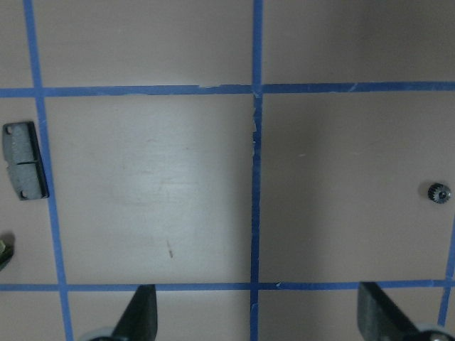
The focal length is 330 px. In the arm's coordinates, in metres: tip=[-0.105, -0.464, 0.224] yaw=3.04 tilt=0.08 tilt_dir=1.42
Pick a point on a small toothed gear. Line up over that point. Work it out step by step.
Small toothed gear: at (439, 193)
Going straight down, the gripper lands at: (241, 184)
Error right in the picture ≈ 0.229 m
Error up in the picture ≈ -0.016 m
Picture right, in the arm's axes = (cos(yaw), sin(yaw)) = (cos(3.04), sin(3.04)) = (-0.995, 0.101)
Picture up, in the arm's axes = (-sin(yaw), cos(yaw)) = (-0.101, -0.995)
Move = error right × picture right + error up × picture up = 0.229 × (-0.995, 0.101) + (-0.016) × (-0.101, -0.995) = (-0.226, 0.039) m
Target = tip + move = (-0.105, -0.464) + (-0.226, 0.039) = (-0.331, -0.425) m
Length of the move = √((-0.226)² + 0.039²) = 0.229 m
Lined up before moving (within 0.02 m)? 0.229 ≥ 0.02, so no
